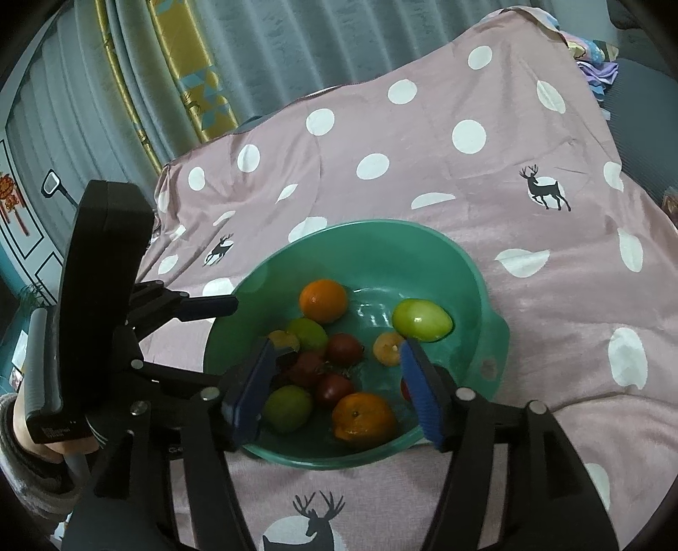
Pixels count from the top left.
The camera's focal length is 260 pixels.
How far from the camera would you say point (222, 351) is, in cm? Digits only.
19.1

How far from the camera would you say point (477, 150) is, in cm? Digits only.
38.3

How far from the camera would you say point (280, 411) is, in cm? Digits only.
16.7

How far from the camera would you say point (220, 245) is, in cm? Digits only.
50.0

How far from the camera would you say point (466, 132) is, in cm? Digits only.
38.9

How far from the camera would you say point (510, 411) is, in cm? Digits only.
6.7

